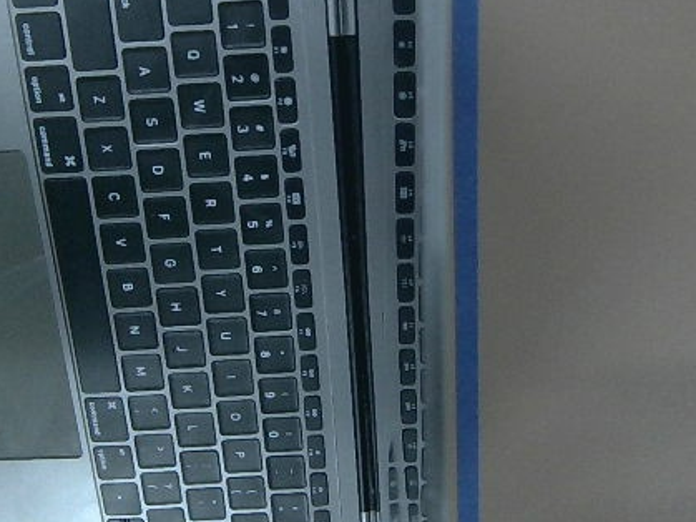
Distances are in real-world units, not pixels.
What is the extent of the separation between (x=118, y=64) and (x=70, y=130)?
3.2 cm

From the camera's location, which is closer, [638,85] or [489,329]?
[638,85]

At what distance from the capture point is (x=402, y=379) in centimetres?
33.1

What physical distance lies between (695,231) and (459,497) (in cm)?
15.6

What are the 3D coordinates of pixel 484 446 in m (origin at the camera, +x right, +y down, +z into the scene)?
(0.061, 0.083, 0.350)

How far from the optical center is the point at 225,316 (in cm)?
31.9

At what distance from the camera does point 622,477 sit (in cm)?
35.6

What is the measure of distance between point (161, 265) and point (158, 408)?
0.213 ft

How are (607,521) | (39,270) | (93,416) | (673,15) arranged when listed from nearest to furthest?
(673,15) < (39,270) < (93,416) < (607,521)

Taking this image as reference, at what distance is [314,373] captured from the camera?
1.078 ft

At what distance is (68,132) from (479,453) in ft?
0.724

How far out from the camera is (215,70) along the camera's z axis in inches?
11.24

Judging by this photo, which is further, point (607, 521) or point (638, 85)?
point (607, 521)

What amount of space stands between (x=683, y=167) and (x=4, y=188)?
0.268 meters

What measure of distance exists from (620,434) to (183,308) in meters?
0.200

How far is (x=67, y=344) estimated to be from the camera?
1.061 ft

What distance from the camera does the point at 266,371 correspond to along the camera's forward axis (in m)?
0.328

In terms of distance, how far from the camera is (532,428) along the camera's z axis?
347 millimetres

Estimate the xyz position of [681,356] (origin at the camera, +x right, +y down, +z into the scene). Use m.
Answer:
(0.145, 0.041, 0.333)

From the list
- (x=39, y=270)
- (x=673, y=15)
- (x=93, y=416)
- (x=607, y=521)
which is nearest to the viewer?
(x=673, y=15)

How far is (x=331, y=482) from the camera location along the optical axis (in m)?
0.348

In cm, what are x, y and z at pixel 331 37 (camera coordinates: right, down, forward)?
(-0.6, -8.3, 28.2)
